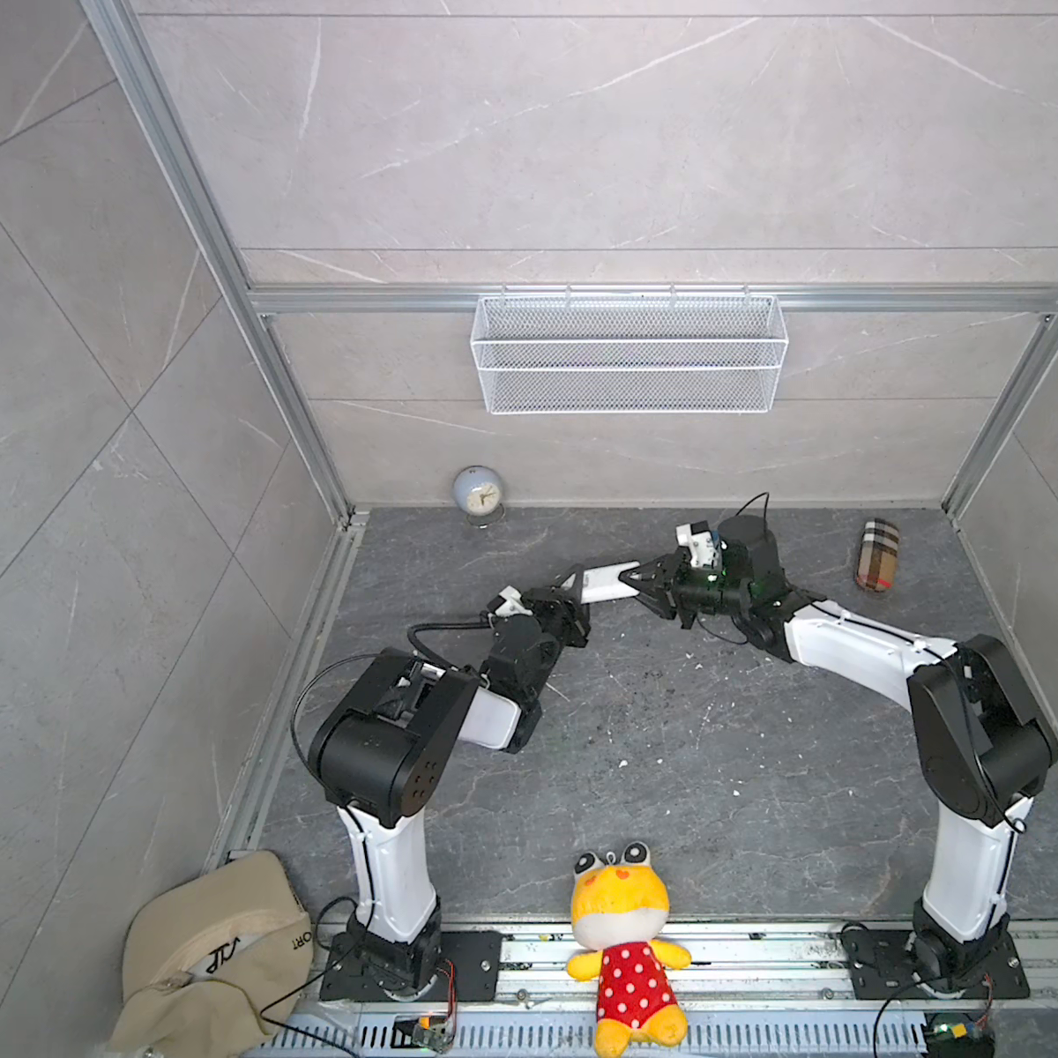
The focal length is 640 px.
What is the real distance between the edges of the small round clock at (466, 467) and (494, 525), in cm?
11.8
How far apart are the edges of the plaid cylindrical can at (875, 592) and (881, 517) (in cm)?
15.4
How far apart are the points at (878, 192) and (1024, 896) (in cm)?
91.8
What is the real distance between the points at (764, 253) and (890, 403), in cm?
36.1
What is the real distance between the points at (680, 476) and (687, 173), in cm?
51.4
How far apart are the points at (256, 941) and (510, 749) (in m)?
0.378
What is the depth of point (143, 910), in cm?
76.1
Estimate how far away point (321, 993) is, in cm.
73.1
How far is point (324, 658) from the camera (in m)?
0.540
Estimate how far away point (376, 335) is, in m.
0.994
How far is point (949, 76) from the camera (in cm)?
74.6
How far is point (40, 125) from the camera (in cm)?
62.0
